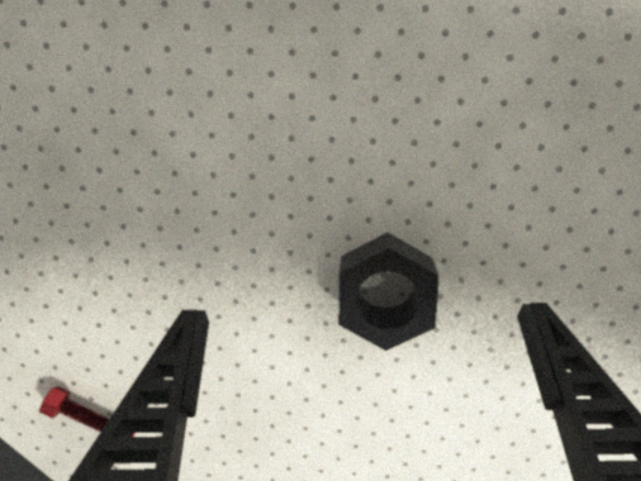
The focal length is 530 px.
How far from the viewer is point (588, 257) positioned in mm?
217

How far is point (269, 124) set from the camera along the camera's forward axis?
0.692ft

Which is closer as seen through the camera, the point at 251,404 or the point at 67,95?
the point at 67,95

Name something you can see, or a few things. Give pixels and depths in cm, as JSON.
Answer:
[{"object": "bolt", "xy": [71, 409], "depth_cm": 25.2}, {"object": "nut", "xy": [393, 318], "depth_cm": 22.0}]

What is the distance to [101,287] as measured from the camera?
0.787 feet

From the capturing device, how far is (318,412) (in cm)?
25.1

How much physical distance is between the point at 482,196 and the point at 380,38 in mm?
73

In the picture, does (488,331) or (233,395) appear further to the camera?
(233,395)

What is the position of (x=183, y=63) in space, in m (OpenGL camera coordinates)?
(-0.053, 0.069, -0.206)

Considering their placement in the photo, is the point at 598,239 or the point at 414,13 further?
the point at 598,239

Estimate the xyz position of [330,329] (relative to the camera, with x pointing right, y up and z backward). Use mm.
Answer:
(4, -40, -237)

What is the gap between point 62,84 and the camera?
0.21m

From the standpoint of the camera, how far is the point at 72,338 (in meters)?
0.25

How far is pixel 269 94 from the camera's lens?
20.7cm

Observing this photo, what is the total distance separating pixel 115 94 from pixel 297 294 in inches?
4.36

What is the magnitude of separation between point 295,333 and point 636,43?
0.574 ft

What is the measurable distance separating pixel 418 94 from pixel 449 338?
0.346 feet

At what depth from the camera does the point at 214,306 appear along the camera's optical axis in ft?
0.78
